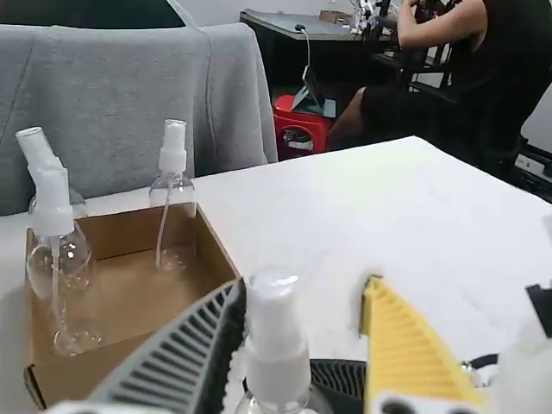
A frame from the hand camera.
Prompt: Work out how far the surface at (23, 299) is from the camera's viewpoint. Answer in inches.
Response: 15.9

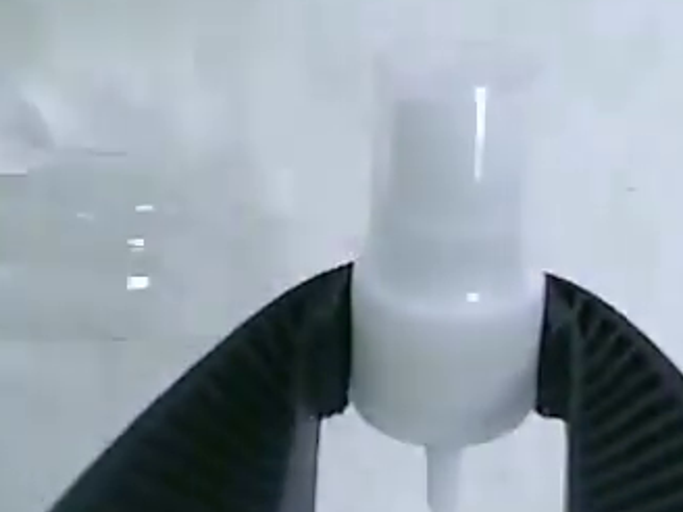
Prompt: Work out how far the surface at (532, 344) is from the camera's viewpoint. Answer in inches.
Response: 5.0

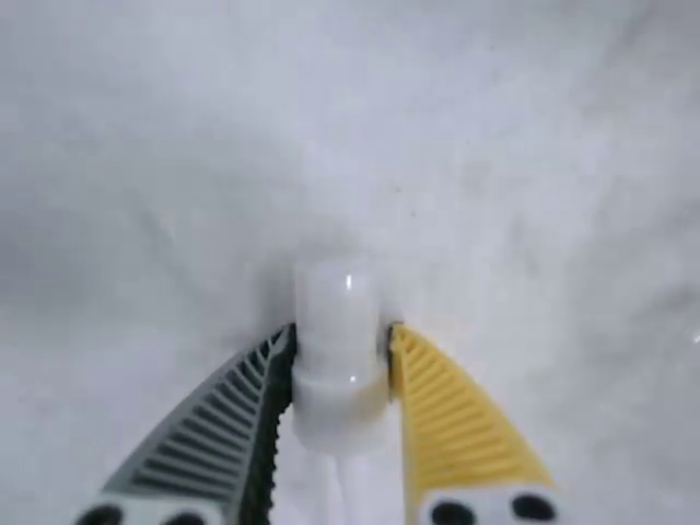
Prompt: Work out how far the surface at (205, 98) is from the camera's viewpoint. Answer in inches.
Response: 4.5

